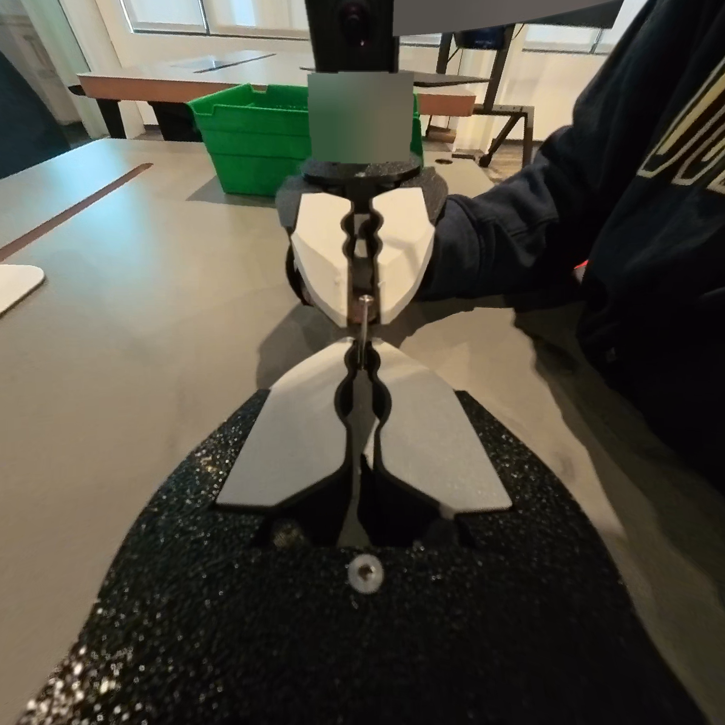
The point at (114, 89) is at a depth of 0.578 m.
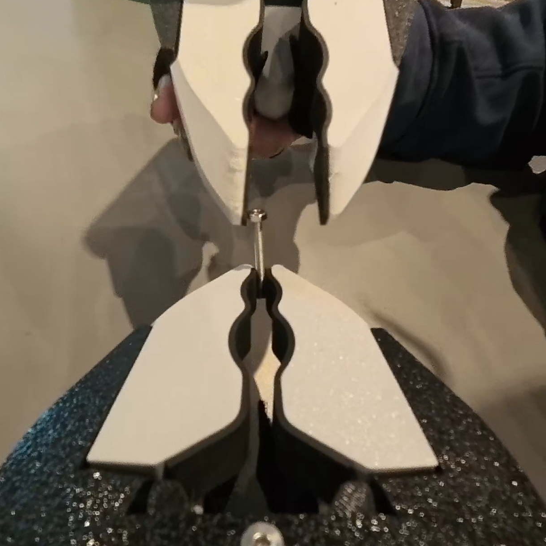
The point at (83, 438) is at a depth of 0.064 m.
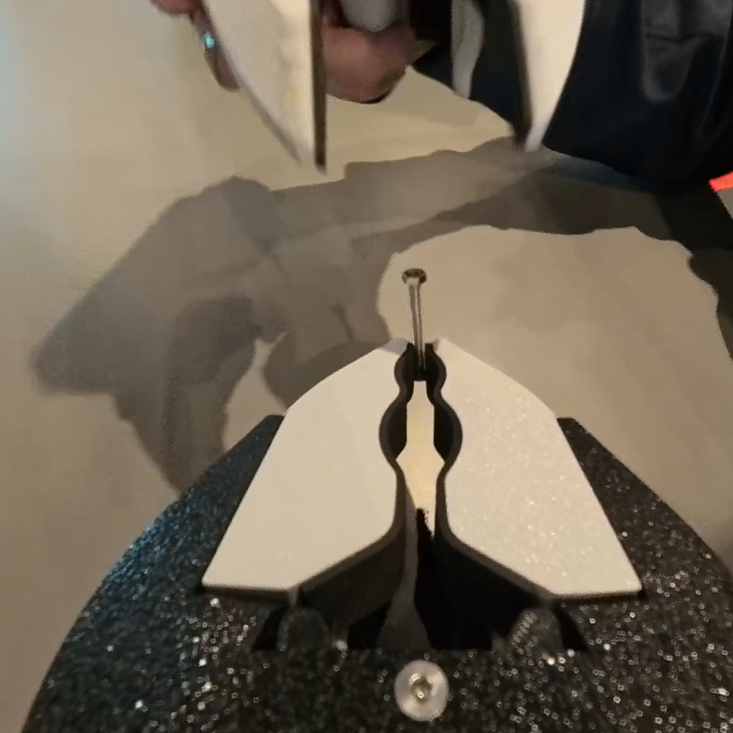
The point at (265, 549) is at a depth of 0.070 m.
